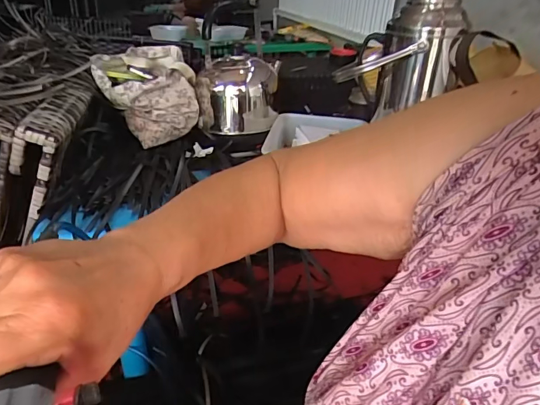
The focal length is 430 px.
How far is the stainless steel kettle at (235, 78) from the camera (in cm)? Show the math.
Opposite edges: (241, 1), (232, 136)
Actual span ≈ 32.9 cm
Span in the image = √((241 − 232)² + (136 − 1)²) = 135 px
Distance = focal length × actual span / span in the image = 430 × 32.9 / 135 = 104.8 cm
